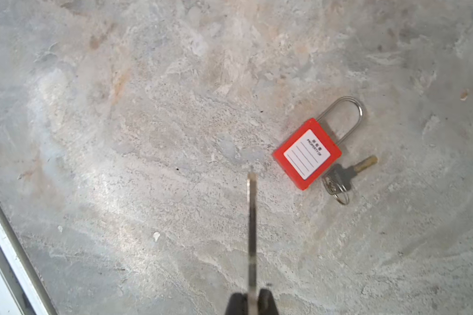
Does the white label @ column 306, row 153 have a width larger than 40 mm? No.
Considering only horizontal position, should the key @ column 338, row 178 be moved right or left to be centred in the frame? left
